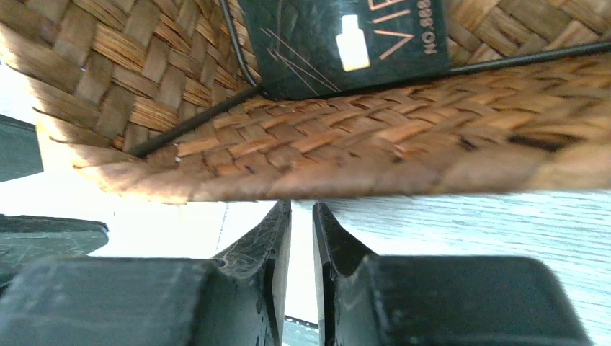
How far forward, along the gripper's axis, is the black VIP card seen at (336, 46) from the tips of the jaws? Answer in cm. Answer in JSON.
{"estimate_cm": 1.0}

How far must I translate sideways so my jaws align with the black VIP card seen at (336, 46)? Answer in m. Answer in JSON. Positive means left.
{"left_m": -0.012}

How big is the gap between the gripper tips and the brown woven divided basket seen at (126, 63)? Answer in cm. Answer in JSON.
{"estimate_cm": 9.4}

